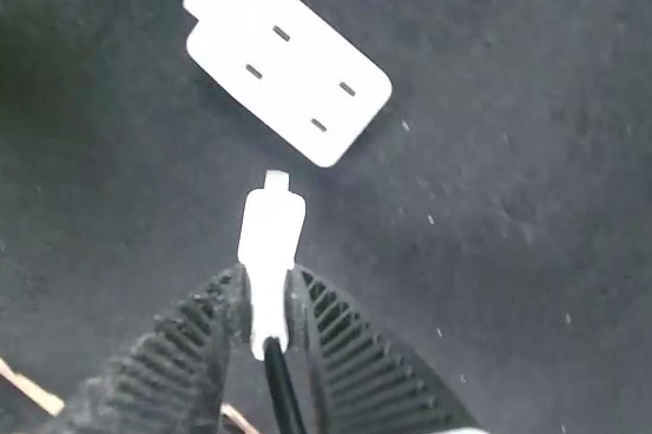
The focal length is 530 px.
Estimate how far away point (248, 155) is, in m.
0.17
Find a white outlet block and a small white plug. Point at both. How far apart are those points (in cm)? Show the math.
White outlet block: at (288, 81), depth ~ 15.4 cm
Small white plug: at (274, 232), depth ~ 14.3 cm
Gap in the image plane ~ 4.3 cm
Depth gap = 15.4 - 14.3 = 1.1 cm
Straight-line distance = sqrt(gap in the image plane**2 + depth gap**2) = sqrt(4.3**2 + 1.1**2) = 4.4 cm
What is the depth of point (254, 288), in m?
0.14
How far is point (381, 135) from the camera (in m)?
0.16
